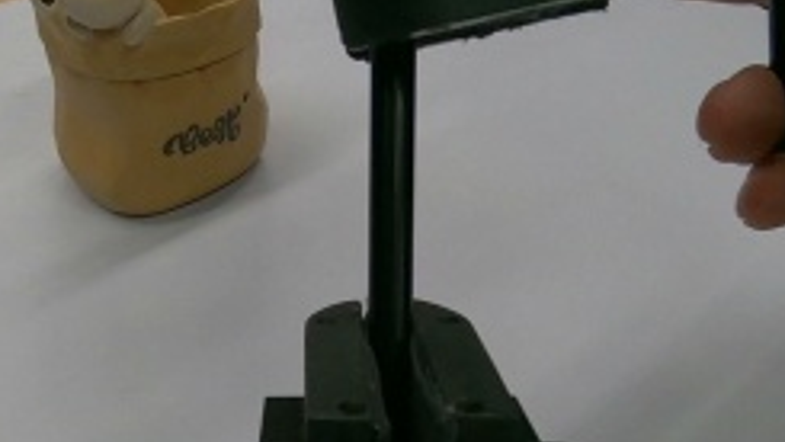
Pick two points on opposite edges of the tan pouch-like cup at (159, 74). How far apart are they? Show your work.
Physical size ≈ 7.0 cm
Edge pixels: (57, 86), (254, 64)
Size in pixels = √((254 - 57)² + (86 - 64)²) = 198 px
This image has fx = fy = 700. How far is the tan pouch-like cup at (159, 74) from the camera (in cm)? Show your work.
Distance from the camera = focal length · physical size / size in pixels = 700 · 7.0 / 198 = 24.7 cm
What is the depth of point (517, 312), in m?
0.248
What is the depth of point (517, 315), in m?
0.247
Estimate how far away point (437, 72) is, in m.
0.347
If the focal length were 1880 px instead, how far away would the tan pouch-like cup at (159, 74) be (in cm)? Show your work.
Distance from the camera = focal length · physical size / size in pixels = 1880 · 7.0 / 198 = 66.5 cm
